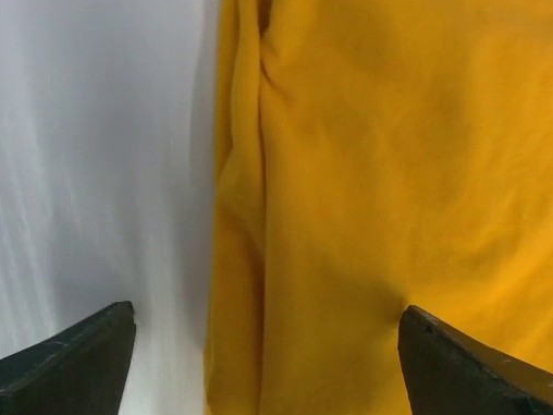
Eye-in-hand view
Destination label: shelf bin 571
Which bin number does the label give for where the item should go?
The label says it should go in bin 571.
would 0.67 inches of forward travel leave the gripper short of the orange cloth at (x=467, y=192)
Yes.
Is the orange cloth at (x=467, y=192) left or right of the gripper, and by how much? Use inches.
2.7 inches to the right.
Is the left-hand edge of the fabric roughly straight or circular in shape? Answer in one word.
Straight
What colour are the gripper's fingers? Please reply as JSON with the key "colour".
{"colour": "black"}
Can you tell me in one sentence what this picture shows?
A yellow-orange cloth with a folded edge lies on a pale grey surface, with two dark gripper fingers at the bottom of the view.
